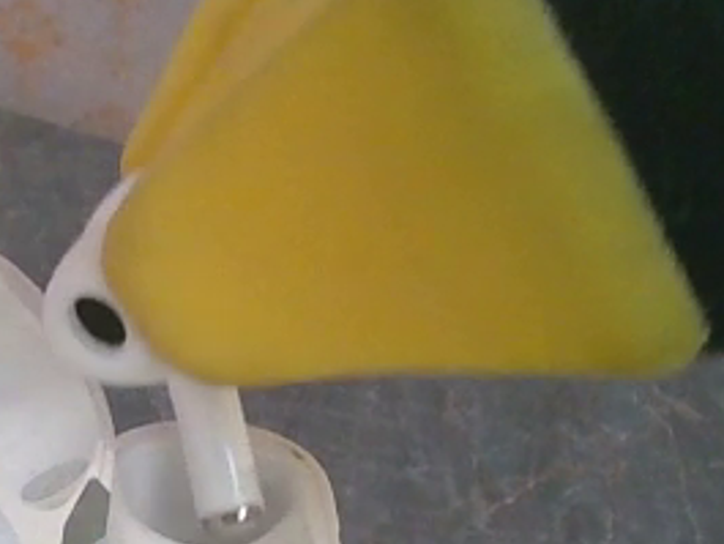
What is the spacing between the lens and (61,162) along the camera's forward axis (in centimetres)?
65.7

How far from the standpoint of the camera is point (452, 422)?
1.776ft

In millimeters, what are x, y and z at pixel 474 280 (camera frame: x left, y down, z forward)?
(-7, 1, 68)

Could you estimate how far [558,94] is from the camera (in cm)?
5.9

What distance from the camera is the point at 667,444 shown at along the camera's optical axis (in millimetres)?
564

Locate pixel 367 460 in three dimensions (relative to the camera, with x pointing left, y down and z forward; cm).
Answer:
(-0.2, 8.9, 50.7)

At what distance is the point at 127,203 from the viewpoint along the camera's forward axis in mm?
75

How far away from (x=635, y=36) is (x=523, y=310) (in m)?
0.018

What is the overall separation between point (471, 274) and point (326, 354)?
0.013 m

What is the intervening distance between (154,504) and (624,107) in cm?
4.7

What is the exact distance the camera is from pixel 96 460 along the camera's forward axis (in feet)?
0.269

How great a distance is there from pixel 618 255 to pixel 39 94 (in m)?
0.734

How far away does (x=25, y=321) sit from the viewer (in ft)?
0.279

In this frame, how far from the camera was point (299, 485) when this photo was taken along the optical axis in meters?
0.089

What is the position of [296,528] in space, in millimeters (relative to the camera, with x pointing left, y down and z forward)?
(5, 20, 83)

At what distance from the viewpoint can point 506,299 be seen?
0.222 feet

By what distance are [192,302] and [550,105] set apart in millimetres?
29
